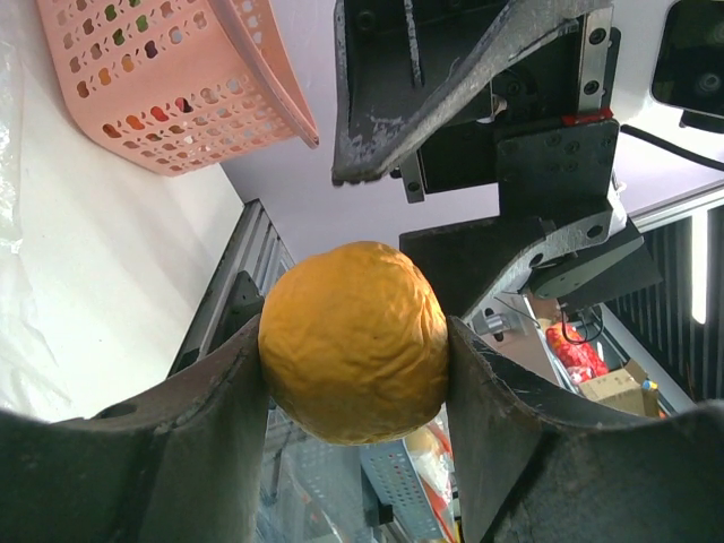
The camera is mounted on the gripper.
Centring the basket located at (182, 85) horizontally in the photo means moving it to the right.
Which way the basket located at (182, 85) moves to reach the wrinkled yellow-orange round fruit located at (353, 328), left or right in the image: right.
Pushing the basket located at (182, 85) to the wrinkled yellow-orange round fruit located at (353, 328) moves it, in depth from the camera, closer
In this shot, the vertical image direction of the basket located at (182, 85) with respect to the wrinkled yellow-orange round fruit located at (353, 328) is up.
